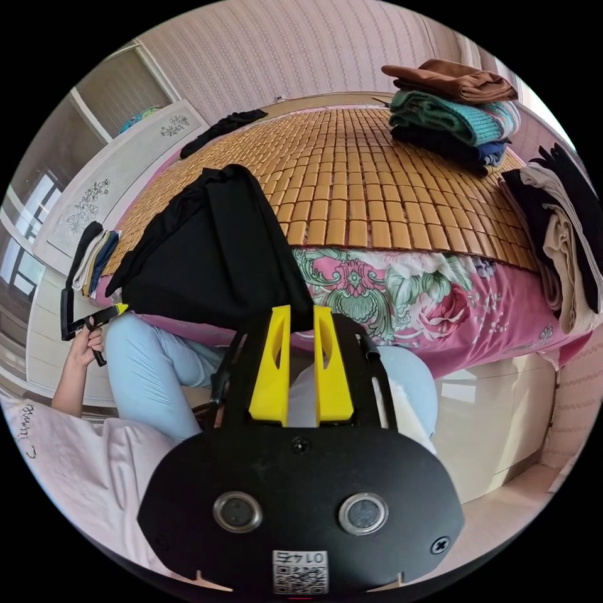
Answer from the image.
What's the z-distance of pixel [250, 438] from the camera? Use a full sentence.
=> The distance between the camera and pixel [250, 438] comes out to 4.5 cm.
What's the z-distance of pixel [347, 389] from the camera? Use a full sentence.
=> The distance between the camera and pixel [347, 389] comes out to 6.6 cm.
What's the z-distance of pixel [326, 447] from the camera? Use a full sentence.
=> The distance between the camera and pixel [326, 447] comes out to 4.3 cm.
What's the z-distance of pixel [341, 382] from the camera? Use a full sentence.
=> The distance between the camera and pixel [341, 382] comes out to 6.8 cm.
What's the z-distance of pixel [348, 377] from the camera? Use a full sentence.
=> The distance between the camera and pixel [348, 377] comes out to 7.0 cm.
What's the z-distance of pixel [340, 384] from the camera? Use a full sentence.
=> The distance between the camera and pixel [340, 384] comes out to 6.7 cm.
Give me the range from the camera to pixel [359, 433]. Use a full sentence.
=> The camera is separated from pixel [359, 433] by 4.6 cm.
